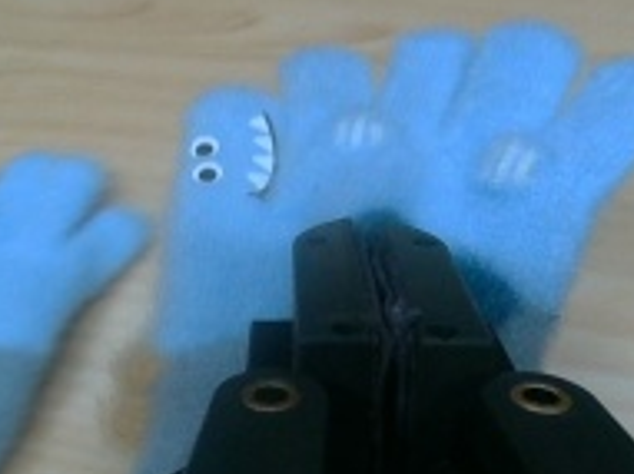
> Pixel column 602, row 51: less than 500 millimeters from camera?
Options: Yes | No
Yes
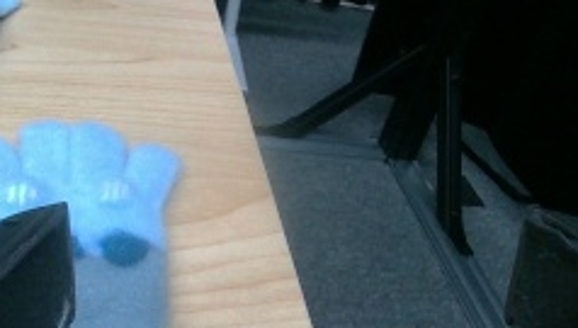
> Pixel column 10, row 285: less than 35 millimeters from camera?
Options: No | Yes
No
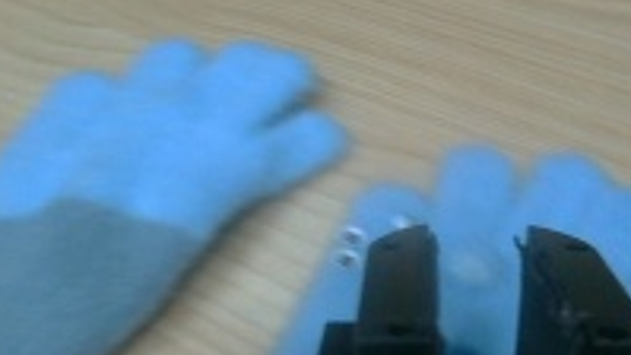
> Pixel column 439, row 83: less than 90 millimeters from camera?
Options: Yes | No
No
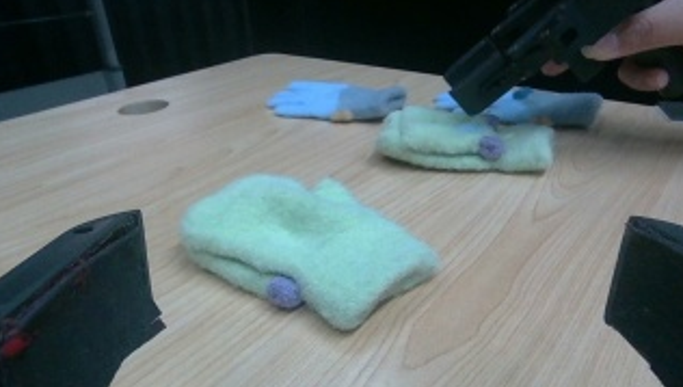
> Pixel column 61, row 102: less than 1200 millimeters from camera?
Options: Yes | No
No
